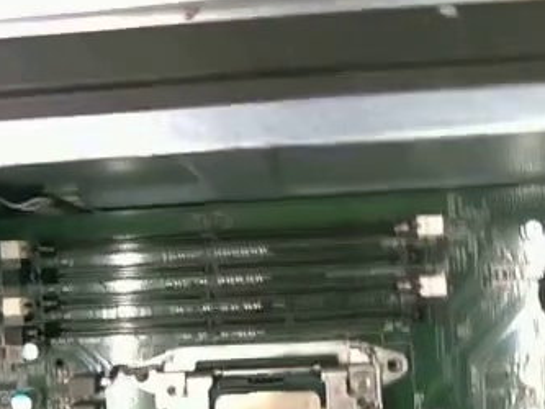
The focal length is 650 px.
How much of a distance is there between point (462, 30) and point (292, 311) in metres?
0.16

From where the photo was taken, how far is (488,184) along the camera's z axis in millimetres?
240

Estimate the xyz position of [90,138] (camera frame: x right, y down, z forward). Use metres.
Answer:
(-0.027, -0.010, 0.097)

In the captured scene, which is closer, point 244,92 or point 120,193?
point 244,92

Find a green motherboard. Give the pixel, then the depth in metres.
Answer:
[519, 365], 0.238 metres

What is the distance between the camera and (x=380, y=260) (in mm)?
241

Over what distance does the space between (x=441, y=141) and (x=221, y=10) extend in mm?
209

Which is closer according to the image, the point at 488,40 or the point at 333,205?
the point at 488,40

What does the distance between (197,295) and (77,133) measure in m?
0.15

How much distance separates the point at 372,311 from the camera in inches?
9.45

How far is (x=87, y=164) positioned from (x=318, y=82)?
0.04 m

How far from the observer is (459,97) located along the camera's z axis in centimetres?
9.5

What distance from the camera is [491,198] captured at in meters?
0.24

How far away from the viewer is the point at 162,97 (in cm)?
9.7

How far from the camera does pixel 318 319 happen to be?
0.790 feet

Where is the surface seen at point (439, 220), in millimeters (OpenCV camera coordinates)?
(58, 6, 227)

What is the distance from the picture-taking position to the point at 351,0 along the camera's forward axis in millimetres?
285

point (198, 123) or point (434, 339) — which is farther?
point (434, 339)
